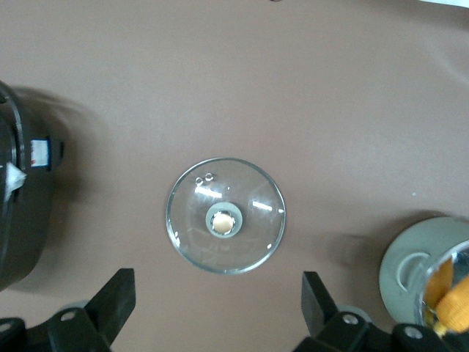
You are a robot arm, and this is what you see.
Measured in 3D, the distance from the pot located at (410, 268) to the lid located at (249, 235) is 11.4 in.
